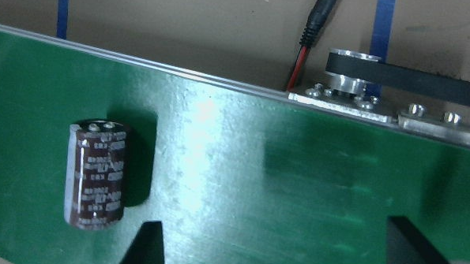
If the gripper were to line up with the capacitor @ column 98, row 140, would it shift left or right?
Left.
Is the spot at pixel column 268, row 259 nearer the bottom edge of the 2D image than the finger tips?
Yes.
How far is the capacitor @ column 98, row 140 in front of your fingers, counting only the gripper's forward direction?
Approximately 0.026 m.
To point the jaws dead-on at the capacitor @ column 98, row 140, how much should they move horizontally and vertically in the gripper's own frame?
0.086 m left; 0.032 m up.
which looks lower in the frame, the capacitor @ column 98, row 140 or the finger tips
The finger tips.
